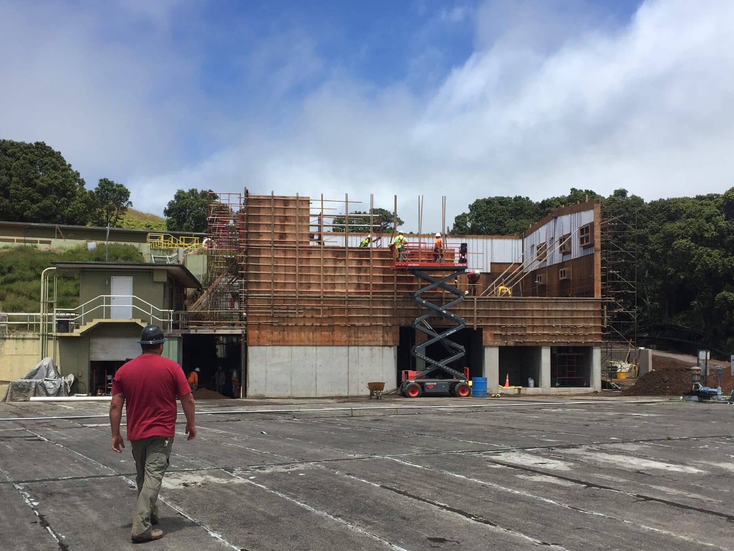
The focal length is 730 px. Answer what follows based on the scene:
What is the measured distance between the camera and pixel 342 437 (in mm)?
15790

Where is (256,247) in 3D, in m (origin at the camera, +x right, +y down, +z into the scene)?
(-5.53, -1.40, 36.85)

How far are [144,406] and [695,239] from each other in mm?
63876

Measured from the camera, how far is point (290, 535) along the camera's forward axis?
284 inches

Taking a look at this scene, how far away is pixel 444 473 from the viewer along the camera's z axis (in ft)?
35.6

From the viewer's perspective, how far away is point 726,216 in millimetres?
66861

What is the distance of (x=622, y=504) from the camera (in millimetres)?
8797

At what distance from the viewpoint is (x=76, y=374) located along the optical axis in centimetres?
3459

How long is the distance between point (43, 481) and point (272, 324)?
26.3 metres

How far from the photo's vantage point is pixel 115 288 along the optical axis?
3645 cm

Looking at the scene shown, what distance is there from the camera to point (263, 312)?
36.3 metres

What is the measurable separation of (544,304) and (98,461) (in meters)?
30.8

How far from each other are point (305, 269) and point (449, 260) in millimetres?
7330

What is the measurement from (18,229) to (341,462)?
52.5 m

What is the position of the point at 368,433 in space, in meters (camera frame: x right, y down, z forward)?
(0.04, 3.64, 16.65)

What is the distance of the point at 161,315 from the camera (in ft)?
120

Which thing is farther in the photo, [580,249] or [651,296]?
[651,296]

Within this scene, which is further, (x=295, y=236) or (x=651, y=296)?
(x=651, y=296)

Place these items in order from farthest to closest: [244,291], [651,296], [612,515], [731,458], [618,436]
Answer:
[651,296] → [244,291] → [618,436] → [731,458] → [612,515]

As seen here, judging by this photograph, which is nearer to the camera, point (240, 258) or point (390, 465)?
point (390, 465)

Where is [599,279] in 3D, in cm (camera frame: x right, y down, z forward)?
(1298, 24, 4058)

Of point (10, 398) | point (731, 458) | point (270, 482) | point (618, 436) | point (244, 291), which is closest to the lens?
point (270, 482)

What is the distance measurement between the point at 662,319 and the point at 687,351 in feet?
14.2
